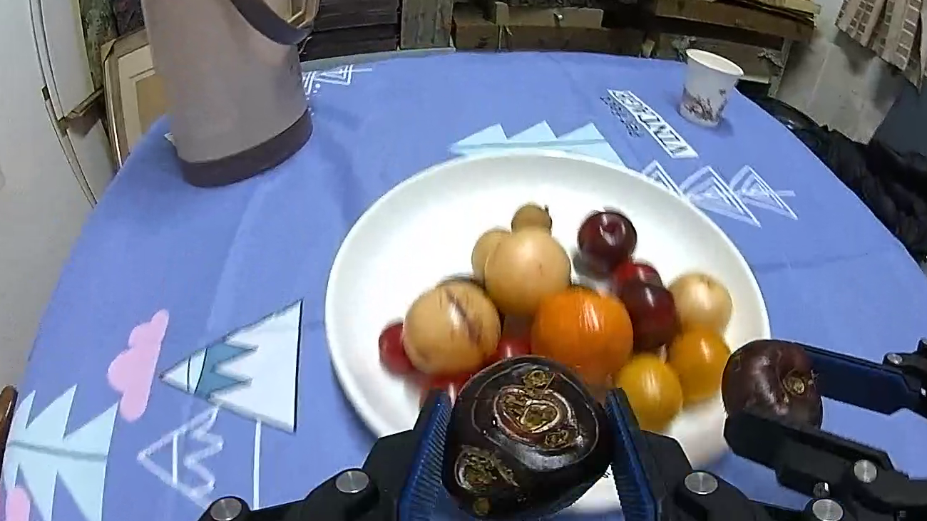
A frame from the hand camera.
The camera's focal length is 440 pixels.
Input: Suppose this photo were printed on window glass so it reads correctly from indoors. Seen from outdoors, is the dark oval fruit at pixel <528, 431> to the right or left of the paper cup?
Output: right
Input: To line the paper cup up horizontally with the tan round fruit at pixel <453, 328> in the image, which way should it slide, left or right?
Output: left
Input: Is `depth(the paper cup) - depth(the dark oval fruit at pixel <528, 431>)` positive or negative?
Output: positive
